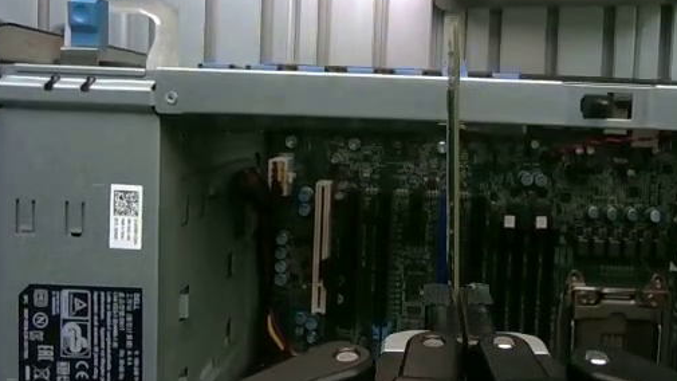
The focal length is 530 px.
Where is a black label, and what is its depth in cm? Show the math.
Location: (79, 332)
Opposite edges: (19, 362), (141, 362)
Size in the image = 141 - 19 = 122 px
Physical size ~ 4.9 cm
Distance from the camera = focal length * physical size / size in the image = 530 * 4.9 / 122 = 21.3 cm
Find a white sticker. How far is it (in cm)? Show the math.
Location: (126, 197)
Opposite edges: (126, 185), (126, 248)
Size in the image = 248 - 185 = 63 px
Physical size ~ 2.5 cm
Distance from the camera = focal length * physical size / size in the image = 530 * 2.5 / 63 = 21.0 cm
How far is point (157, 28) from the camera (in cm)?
23.2
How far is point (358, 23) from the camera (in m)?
0.363
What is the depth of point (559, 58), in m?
0.365
